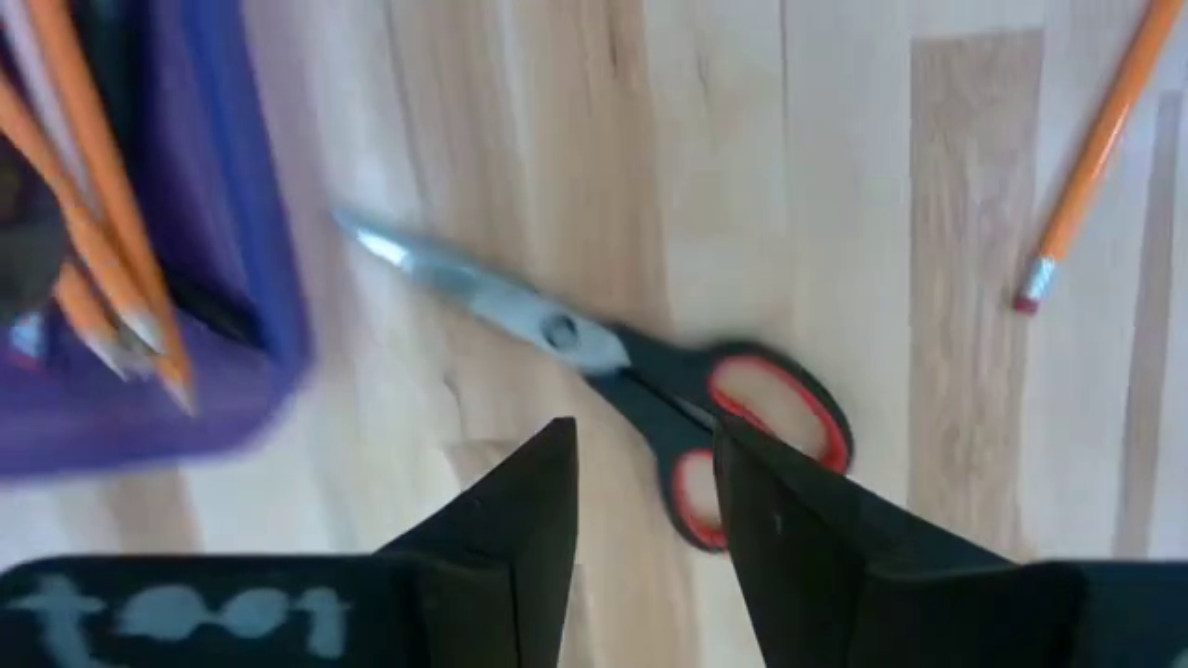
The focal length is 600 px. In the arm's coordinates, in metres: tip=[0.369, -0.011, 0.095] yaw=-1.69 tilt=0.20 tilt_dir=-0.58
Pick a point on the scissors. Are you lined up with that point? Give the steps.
Scissors: at (658, 379)
Where the gripper would land: (603, 350)
Error right in the image ≈ 0.019 m
Error up in the image ≈ -0.011 m
Image right, in the arm's axes = (cos(yaw), sin(yaw)) = (cos(-1.69), sin(-1.69)) = (-0.119, -0.993)
Image up, in the arm's axes = (-sin(yaw), cos(yaw)) = (0.993, -0.119)
Move = error right · image right + error up · image up = 0.019 · (-0.119, -0.993) + (-0.011) · (0.993, -0.119) = (-0.013, -0.018) m
Target = tip + move = (0.369, -0.011) + (-0.013, -0.018) = (0.356, -0.029) m
Length of the move = √((-0.013)² + (-0.018)²) = 0.022 m
Lined up (within 0.02 m)? 0.022 ≥ 0.02, so no
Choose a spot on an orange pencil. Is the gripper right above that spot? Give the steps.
Orange pencil: at (1148, 43)
Where the gripper would land: (603, 350)
Error right in the image ≈ 0.183 m
Error up in the image ≈ 0.101 m
Image right, in the arm's axes = (cos(yaw), sin(yaw)) = (cos(-1.69), sin(-1.69)) = (-0.119, -0.993)
Image up, in the arm's axes = (-sin(yaw), cos(yaw)) = (0.993, -0.119)
Move = error right · image right + error up · image up = 0.183 · (-0.119, -0.993) + 0.101 · (0.993, -0.119) = (0.079, -0.194) m
Target = tip + move = (0.369, -0.011) + (0.079, -0.194) = (0.448, -0.205) m
Length of the move = √(0.079² + (-0.194)²) = 0.209 m
Lined up (within 0.02 m)? 0.209 ≥ 0.02, so no
